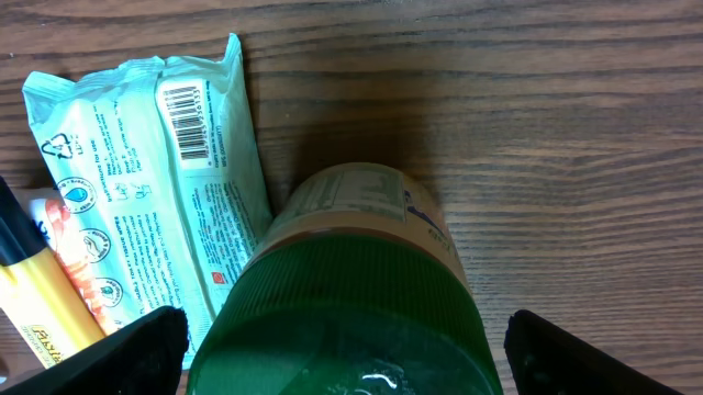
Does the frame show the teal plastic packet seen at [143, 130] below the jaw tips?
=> No.
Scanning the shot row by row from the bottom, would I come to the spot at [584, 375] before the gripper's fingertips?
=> Yes.
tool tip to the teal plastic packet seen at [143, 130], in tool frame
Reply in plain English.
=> In the end effector's own frame, reaching the teal plastic packet seen at [143, 130] takes a move of 7.0 centimetres to the left, 4.2 centimetres up and 4.6 centimetres forward.
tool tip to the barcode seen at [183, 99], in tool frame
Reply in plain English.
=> In the end effector's own frame, reaching the barcode seen at [183, 99] takes a move of 5.5 centimetres to the left, 5.2 centimetres up and 4.8 centimetres forward.
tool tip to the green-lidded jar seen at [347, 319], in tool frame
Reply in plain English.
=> In the end effector's own frame, reaching the green-lidded jar seen at [347, 319] takes a move of 0.0 centimetres to the right, 2.7 centimetres up and 2.6 centimetres back.
